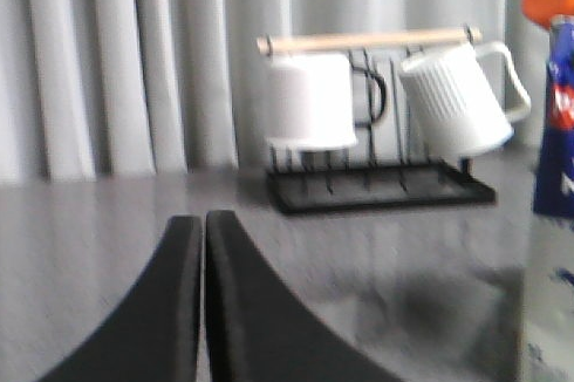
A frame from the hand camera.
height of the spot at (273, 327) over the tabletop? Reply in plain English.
Its height is 17.8 centimetres.
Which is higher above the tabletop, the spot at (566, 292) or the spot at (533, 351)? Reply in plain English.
It's the spot at (566, 292).
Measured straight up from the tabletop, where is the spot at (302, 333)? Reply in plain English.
It's 17.8 centimetres up.
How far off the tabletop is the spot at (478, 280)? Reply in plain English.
Its height is 0.0 centimetres.
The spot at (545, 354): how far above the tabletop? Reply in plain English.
Its height is 3.0 centimetres.
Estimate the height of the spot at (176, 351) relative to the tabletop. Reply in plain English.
Its height is 17.8 centimetres.
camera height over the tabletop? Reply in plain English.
It's 21.9 centimetres up.
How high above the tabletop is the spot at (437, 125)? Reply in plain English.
It's 9.0 centimetres up.
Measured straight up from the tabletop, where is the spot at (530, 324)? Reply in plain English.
It's 4.4 centimetres up.
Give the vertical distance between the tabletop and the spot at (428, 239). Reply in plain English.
Its height is 0.0 centimetres.
